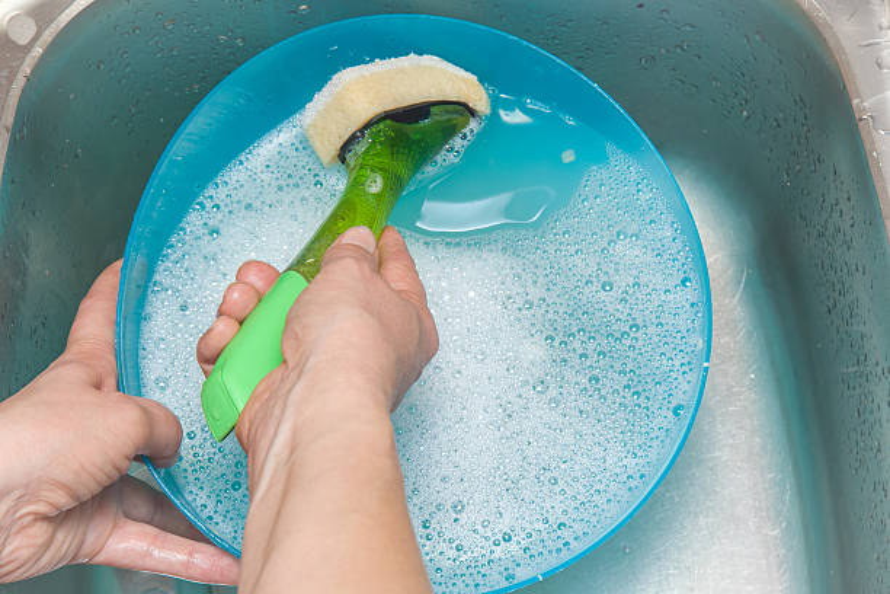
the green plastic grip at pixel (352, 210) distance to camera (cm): 54.1
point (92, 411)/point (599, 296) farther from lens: point (599, 296)
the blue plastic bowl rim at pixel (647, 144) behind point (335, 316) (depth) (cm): 10.8
